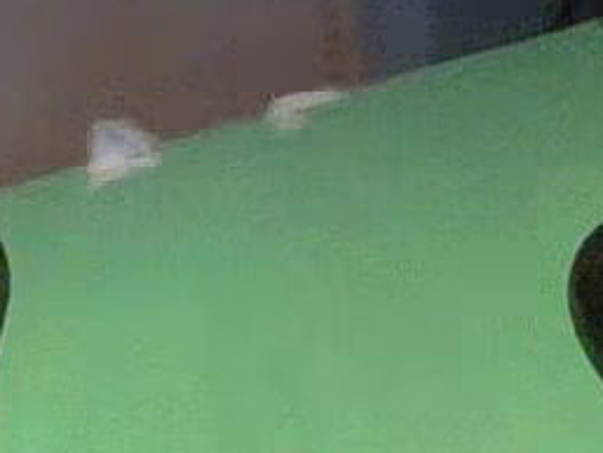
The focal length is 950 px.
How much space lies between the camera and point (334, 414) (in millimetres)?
392

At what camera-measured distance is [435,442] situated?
370 millimetres

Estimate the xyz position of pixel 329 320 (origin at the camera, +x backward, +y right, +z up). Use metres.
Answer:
(-0.445, 0.012, -0.043)

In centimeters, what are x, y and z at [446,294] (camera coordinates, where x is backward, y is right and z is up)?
(-44.8, 6.6, -3.1)

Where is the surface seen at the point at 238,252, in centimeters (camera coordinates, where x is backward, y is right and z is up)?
(-50.8, -3.4, -1.3)

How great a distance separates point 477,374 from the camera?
1.304ft

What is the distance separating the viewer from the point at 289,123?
62.6 cm

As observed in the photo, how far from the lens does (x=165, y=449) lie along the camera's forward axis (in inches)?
15.44

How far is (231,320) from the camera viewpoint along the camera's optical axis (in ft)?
1.502

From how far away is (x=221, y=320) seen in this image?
45.9 cm

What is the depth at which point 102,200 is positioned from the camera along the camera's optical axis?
0.583 metres

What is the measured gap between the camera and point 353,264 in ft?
1.577

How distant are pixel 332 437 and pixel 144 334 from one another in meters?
0.122
